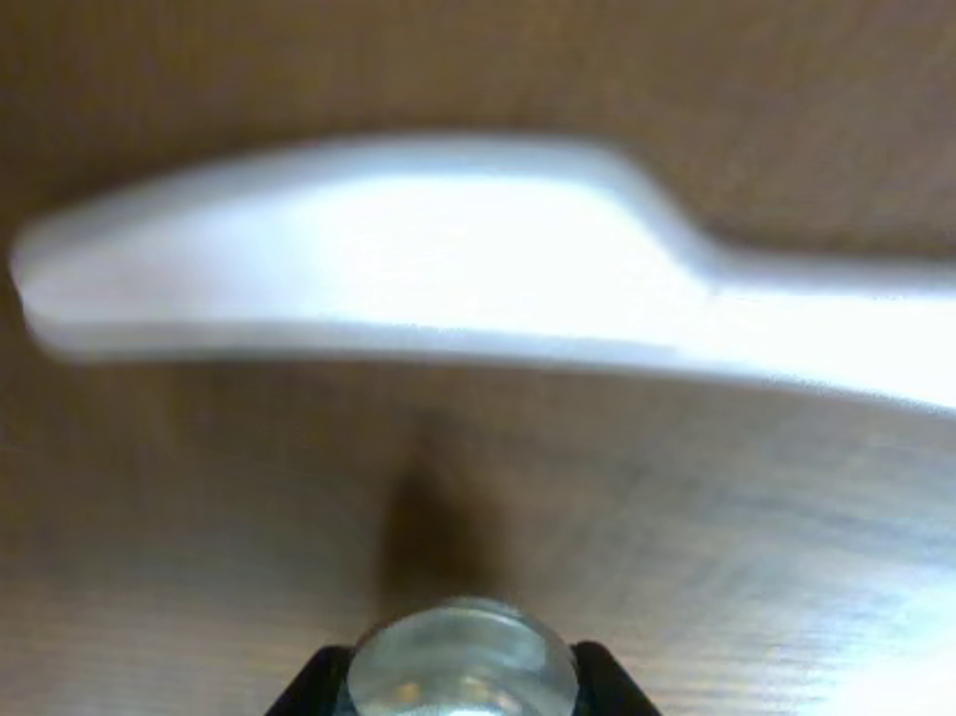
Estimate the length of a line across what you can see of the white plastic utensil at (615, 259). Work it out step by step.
True size ≈ 2.8 cm
Endpoints: (607, 365), (624, 158)
Apparent size = sqrt((624 - 607)^2 + (365 - 158)^2) = 208 px
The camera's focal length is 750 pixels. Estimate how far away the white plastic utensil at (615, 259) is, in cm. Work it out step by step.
Depth = focal length * true size / apparent size = 750 * 2.8 / 208 = 10.1 cm
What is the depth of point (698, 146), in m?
0.100
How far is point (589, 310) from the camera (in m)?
0.104
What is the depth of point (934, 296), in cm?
10.6
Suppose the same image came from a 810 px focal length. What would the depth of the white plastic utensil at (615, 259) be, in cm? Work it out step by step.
Depth = focal length * true size / apparent size = 810 * 2.8 / 208 = 10.9 cm
